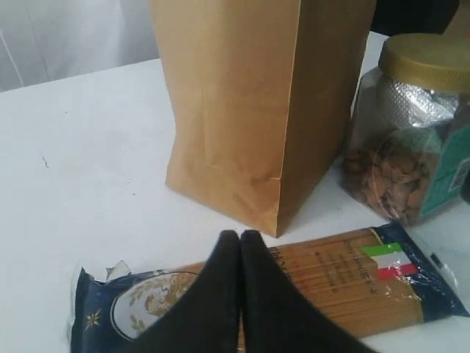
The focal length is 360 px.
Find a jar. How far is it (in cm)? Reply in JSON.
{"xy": [407, 161], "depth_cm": 33.0}
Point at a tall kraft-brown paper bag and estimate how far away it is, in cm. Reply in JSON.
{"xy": [261, 73], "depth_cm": 26.0}
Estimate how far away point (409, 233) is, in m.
0.350
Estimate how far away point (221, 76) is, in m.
0.275
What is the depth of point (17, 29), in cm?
66.6
